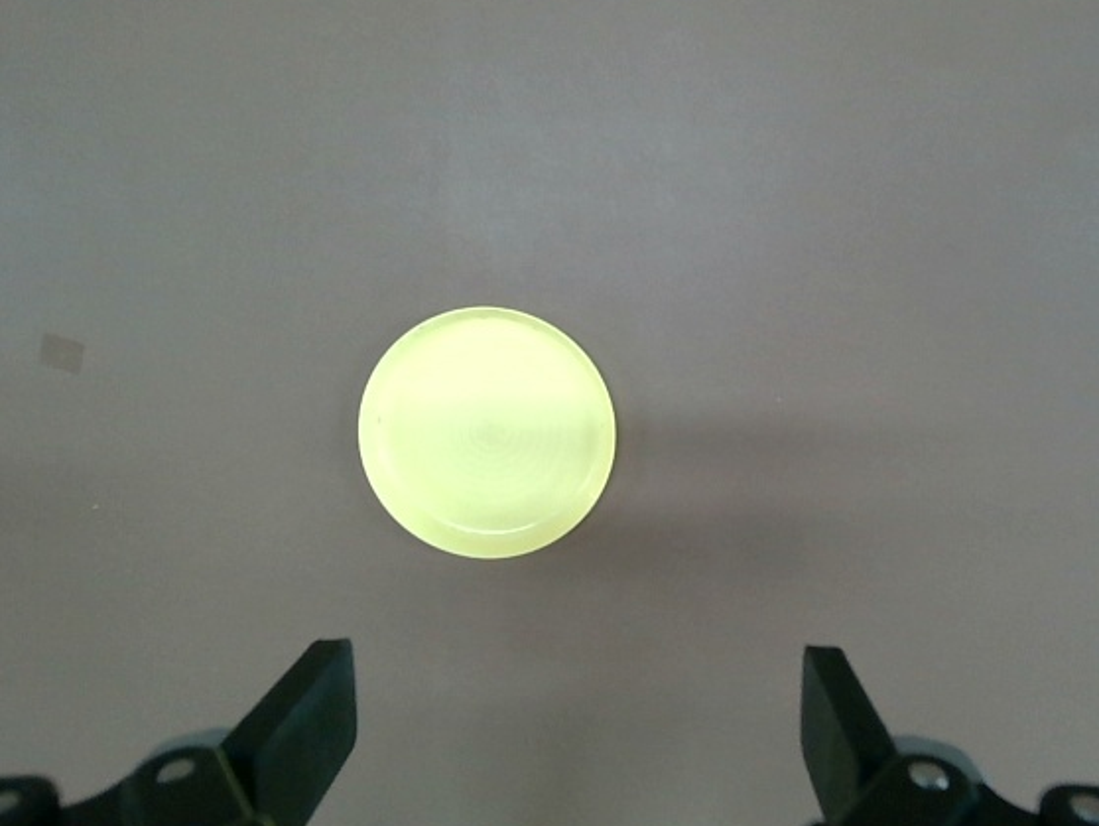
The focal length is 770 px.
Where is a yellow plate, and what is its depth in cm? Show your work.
Pixel: (487, 430)
Endpoints: (359, 433), (617, 433)
Span in pixels = 617 − 359 = 258 px
Real span ≈ 18.9 cm
Distance from the camera = focal length × real span ÷ span in pixels = 770 × 18.9 ÷ 258 = 56.4 cm
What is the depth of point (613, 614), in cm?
58.9
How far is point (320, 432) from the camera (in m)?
0.565
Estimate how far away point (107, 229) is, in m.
0.541
